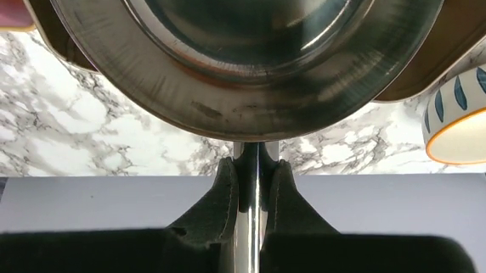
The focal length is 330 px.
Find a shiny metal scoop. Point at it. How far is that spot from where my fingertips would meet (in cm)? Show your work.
Where the fingertips would meet: at (260, 168), depth ~ 14.9 cm
Shiny metal scoop: at (248, 29), depth ~ 13.2 cm
Ahead = object depth - fingertip depth = 13.2 - 14.9 = -1.7 cm
Right of the fingertips ~ -0.4 cm
Down from the fingertips ~ -5.7 cm
Straight-line distance = sqrt(ahead**2 + right**2 + down**2) = sqrt((-1.7)**2 + (-0.4)**2 + (-5.7)**2) = 6.0 cm
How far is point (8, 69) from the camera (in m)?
0.236
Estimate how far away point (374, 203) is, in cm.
50.8
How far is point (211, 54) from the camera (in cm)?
13.2
